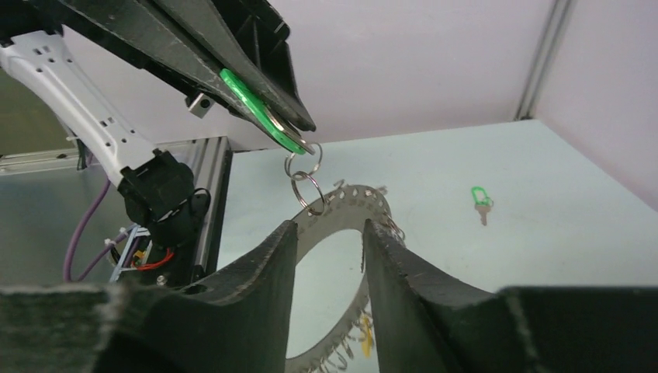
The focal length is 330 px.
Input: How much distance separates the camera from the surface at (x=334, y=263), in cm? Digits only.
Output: 48.4
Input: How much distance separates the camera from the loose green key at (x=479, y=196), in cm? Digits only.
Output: 57.7
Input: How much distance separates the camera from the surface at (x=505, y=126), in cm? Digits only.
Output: 74.8
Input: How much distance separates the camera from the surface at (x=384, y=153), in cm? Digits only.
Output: 69.0
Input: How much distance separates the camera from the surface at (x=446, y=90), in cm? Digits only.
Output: 77.0
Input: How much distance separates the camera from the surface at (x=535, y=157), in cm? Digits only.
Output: 65.5
